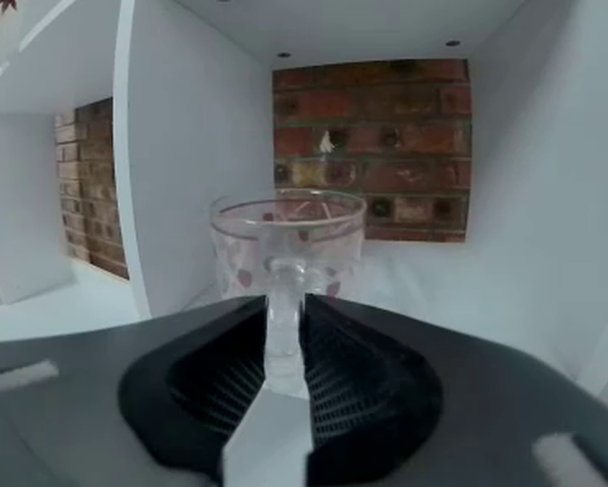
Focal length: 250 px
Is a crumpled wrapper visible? No
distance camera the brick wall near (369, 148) Approximately 36.8 centimetres
